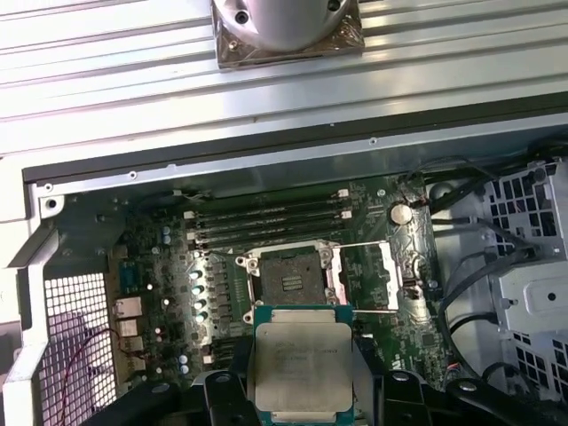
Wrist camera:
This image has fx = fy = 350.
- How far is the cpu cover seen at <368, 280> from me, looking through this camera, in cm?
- The cpu cover seen at <368, 280> sits about 33.9 cm away.
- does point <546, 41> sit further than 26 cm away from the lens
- Yes
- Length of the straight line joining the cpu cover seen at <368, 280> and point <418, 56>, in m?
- Estimated: 0.246 m.
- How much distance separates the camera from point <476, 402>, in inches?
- 3.9 in.
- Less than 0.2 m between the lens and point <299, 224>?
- No
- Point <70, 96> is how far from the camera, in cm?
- Close to 37.8 cm.
